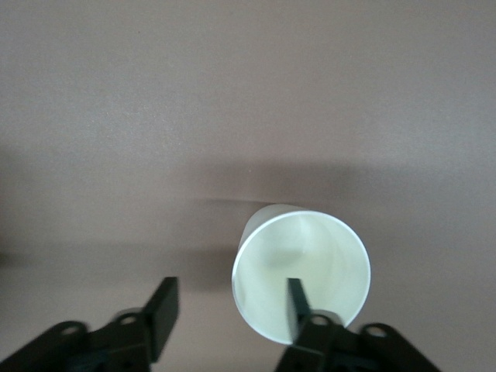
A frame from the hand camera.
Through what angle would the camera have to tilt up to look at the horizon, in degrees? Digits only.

82

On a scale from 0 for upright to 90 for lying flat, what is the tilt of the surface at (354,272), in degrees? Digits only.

4

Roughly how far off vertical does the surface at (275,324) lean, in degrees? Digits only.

2

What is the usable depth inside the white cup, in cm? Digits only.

8.2

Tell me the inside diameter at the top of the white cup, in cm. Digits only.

7.3

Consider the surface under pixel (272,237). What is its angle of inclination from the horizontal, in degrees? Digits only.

1

